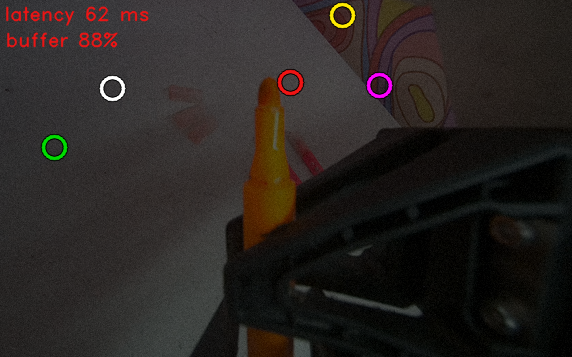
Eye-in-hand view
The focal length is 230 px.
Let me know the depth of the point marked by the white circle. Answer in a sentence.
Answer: The point marked by the white circle is at a depth of 0.23m.
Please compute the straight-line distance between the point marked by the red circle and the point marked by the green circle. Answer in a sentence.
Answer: The vector from the point marked by the red circle to the point marked by the green circle has a length of 0.32m.
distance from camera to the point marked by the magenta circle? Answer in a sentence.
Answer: Relative to the camera, the point marked by the magenta circle sits at a depth of 0.59m.
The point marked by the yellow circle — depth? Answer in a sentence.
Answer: In camera coordinates, the point marked by the yellow circle has a depth of 0.57m.
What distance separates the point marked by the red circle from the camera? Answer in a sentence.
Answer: The distance from the camera to the point marked by the red circle is 0.40m.
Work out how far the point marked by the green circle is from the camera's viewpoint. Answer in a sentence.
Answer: Looking through the camera, the point marked by the green circle is about 0.18m away.
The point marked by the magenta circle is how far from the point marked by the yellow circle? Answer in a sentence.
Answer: A straight line from the point marked by the yellow circle to the point marked by the magenta circle would be 0.19m long.
